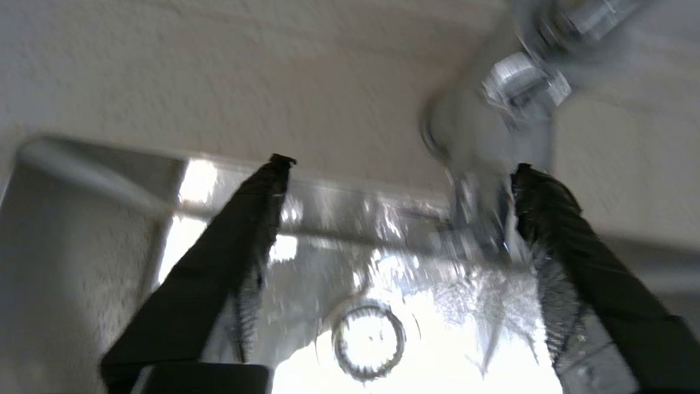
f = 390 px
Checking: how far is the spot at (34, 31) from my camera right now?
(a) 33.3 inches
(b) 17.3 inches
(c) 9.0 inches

c

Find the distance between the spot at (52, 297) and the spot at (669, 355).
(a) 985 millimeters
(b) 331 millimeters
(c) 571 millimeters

b

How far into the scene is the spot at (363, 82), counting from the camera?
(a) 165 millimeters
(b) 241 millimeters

b

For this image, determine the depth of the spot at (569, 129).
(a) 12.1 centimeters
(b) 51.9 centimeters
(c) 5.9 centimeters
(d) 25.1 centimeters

d

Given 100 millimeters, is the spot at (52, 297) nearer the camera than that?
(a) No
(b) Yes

a

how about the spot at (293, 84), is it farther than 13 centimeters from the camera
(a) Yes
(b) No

a

